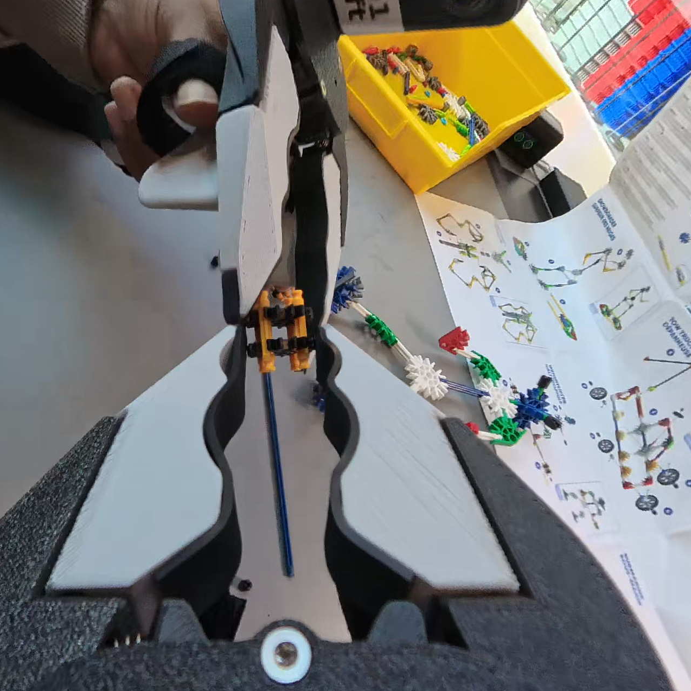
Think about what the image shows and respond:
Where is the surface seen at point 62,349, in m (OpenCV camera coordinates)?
(-0.147, 0.002, 0.207)

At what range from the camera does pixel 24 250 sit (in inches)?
8.59

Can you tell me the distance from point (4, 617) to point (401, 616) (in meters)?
0.05

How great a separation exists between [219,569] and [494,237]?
1.771ft

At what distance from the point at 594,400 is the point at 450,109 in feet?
1.36

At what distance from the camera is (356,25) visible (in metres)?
0.21

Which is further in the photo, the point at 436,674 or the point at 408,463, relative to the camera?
the point at 408,463

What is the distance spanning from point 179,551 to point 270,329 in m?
0.08

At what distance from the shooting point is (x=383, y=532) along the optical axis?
0.07 m

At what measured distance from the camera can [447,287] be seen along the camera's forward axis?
0.45 meters

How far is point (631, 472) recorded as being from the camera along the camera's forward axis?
45.5 centimetres

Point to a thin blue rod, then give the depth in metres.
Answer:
(278, 473), 0.244 metres

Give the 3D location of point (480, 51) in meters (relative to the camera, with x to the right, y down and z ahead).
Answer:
(0.170, -0.387, 0.643)

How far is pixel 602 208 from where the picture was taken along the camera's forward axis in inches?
22.33

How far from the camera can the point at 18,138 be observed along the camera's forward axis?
247mm

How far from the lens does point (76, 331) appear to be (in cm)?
21.5
